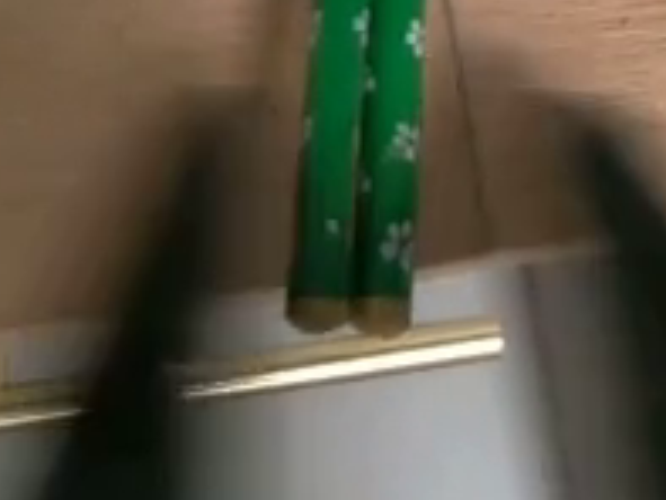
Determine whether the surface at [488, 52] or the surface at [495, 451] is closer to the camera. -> the surface at [488, 52]
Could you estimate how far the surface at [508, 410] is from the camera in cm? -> 57.1 centimetres
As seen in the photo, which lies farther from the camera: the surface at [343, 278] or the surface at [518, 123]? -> the surface at [518, 123]
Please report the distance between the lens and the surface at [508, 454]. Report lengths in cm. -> 56.9 centimetres
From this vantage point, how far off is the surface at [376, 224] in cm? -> 11.6 centimetres
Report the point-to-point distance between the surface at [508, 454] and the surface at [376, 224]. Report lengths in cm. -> 47.3 centimetres
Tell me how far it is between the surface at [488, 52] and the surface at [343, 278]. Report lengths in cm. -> 4.9 centimetres
